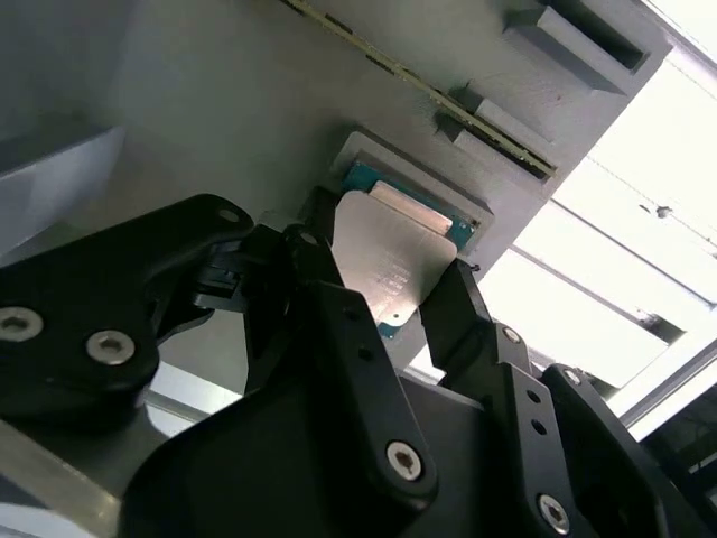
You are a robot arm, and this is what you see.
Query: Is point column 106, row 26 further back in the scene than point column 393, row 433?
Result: Yes
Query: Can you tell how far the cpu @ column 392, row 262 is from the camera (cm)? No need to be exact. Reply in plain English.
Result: Around 14 centimeters.
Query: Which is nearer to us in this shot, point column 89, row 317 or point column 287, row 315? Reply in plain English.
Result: That would be point column 89, row 317.
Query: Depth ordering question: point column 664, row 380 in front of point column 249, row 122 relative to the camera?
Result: No
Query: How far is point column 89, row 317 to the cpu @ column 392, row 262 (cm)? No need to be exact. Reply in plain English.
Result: 9 centimeters
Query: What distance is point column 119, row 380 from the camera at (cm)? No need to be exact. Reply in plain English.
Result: Depth: 6 centimeters.
